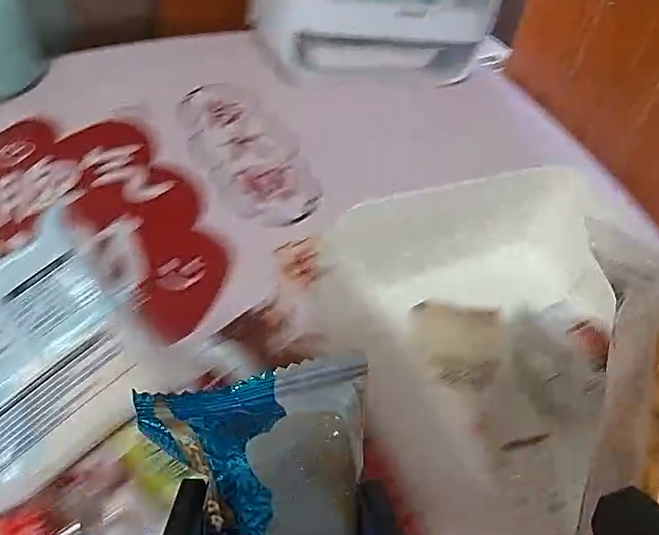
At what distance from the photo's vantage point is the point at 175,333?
354 mm

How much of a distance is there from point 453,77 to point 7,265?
55.8cm

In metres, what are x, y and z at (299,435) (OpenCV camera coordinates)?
(-0.006, 0.033, 0.109)

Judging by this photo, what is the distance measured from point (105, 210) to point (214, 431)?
0.36 meters

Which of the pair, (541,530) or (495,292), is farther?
(495,292)

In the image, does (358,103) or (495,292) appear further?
(358,103)

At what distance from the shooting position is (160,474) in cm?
27.4

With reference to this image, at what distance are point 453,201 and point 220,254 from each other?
16.9 centimetres

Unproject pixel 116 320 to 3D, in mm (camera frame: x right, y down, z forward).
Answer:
(-113, 27, 288)

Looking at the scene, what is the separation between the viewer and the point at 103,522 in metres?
0.24

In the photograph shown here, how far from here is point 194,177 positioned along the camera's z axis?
18.27 inches

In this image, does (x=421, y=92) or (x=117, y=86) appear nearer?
(x=117, y=86)

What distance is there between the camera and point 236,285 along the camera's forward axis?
15.41 inches

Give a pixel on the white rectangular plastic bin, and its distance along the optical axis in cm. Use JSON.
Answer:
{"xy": [463, 217], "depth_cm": 39.6}

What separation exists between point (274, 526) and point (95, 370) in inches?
8.32

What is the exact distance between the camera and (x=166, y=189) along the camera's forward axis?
44.8 cm

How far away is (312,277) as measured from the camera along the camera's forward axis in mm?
409

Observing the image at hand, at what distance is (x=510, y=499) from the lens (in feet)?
0.97

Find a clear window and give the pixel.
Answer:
(311, 486)
